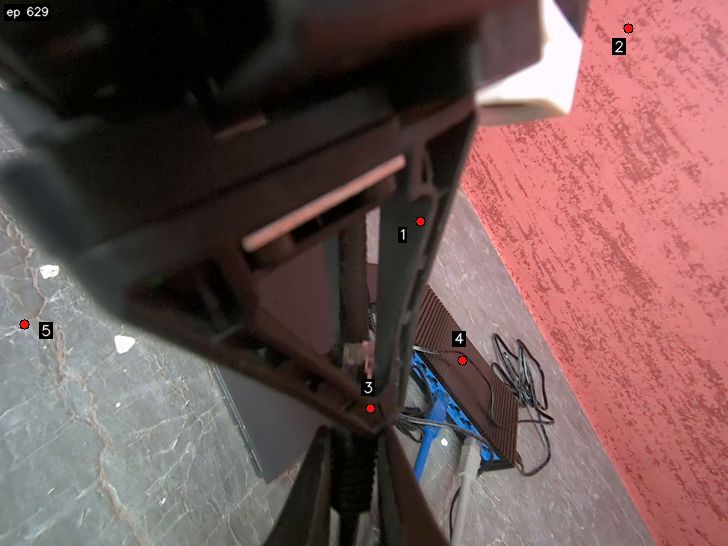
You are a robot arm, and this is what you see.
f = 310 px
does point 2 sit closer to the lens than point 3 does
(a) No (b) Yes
a
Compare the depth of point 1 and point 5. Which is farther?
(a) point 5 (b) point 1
a
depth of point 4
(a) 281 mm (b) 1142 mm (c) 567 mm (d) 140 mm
a
